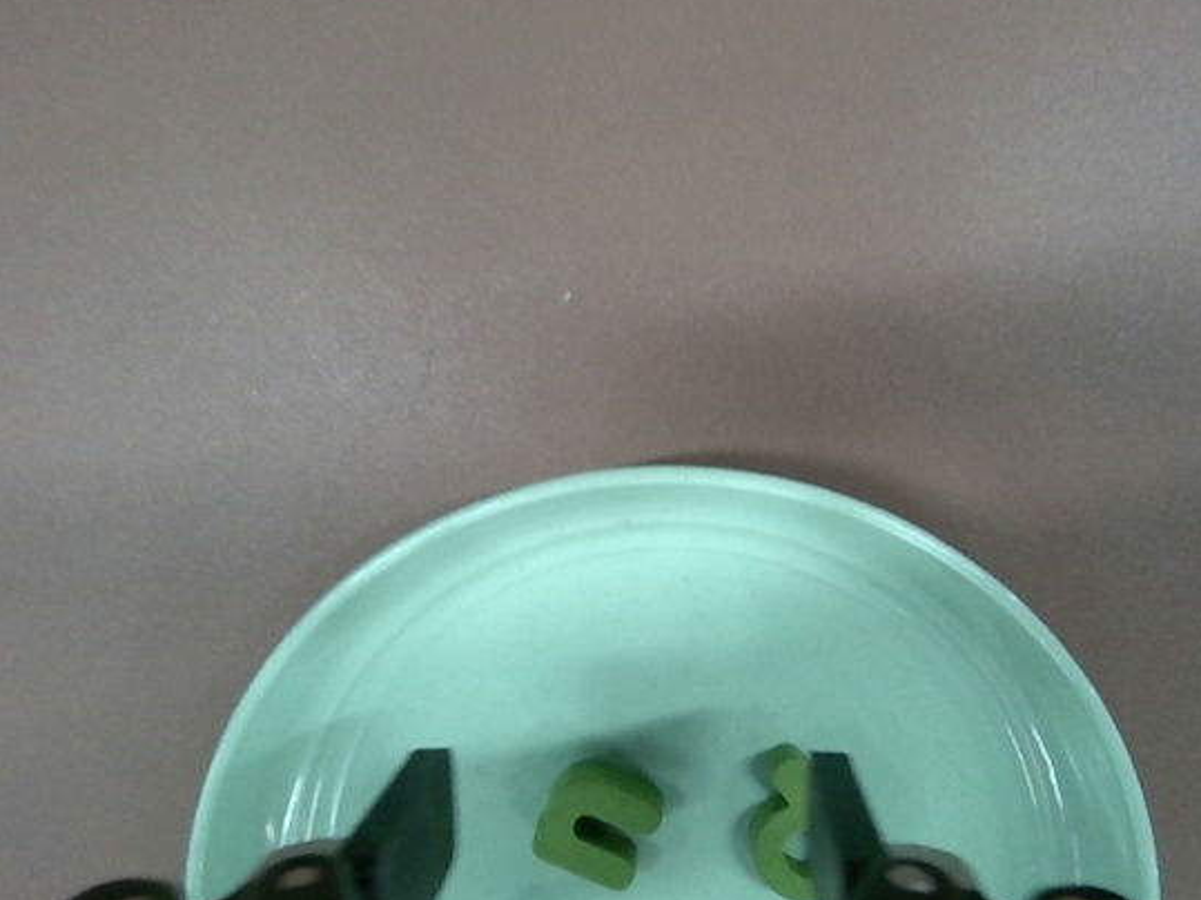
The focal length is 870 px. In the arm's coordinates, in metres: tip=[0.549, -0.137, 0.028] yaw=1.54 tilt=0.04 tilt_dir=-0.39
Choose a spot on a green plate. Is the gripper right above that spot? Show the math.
Green plate: at (678, 575)
Spot straight below the gripper: (638, 754)
Offset right in the picture: about 0.011 m
Offset up in the picture: about 0.041 m
Picture right, in the arm's axes = (cos(yaw), sin(yaw)) = (cos(1.54), sin(1.54)) = (0.031, 1.000)
Picture up, in the arm's axes = (-sin(yaw), cos(yaw)) = (-1.000, 0.031)
Move = offset right * picture right + offset up * picture up = 0.011 * (0.031, 1.000) + 0.041 * (-1.000, 0.031) = (-0.041, 0.012) m
Goal = tip + move = (0.549, -0.137) + (-0.041, 0.012) = (0.508, -0.125) m
Distance to move = sqrt((-0.041)^2 + 0.012^2) = 0.043 m
Lined up (within 0.02 m)? 0.043 >= 0.02, so no
